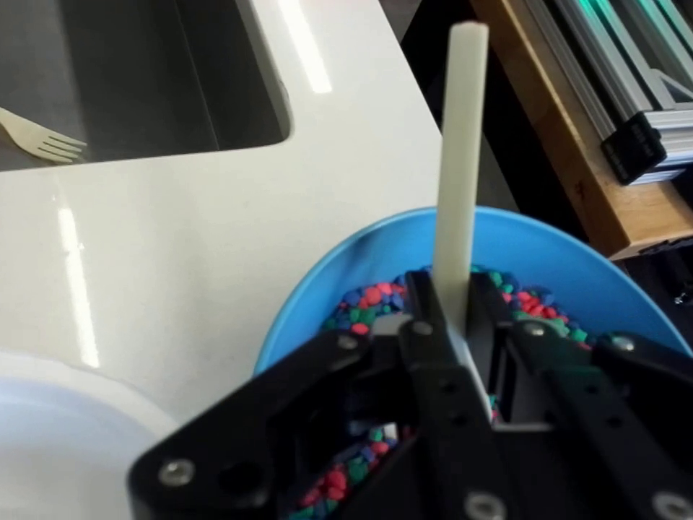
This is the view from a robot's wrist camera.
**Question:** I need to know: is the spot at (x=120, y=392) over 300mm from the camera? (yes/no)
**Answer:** No.

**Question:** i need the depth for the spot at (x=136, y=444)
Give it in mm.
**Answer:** 153

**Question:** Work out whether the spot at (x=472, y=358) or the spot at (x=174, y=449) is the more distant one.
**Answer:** spot at (x=472, y=358)

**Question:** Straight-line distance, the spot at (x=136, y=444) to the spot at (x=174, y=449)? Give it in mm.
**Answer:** 76

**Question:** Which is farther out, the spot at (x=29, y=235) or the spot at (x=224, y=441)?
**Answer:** spot at (x=29, y=235)

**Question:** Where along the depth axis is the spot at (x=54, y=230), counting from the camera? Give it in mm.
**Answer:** 213

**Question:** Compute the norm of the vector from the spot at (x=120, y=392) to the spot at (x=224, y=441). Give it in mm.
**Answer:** 75

